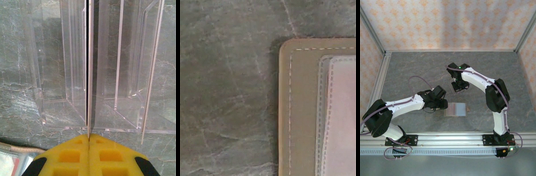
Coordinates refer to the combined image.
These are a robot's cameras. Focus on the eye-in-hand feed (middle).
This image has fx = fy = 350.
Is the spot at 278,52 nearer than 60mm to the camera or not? no
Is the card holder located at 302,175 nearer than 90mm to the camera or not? no
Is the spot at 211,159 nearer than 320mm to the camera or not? yes
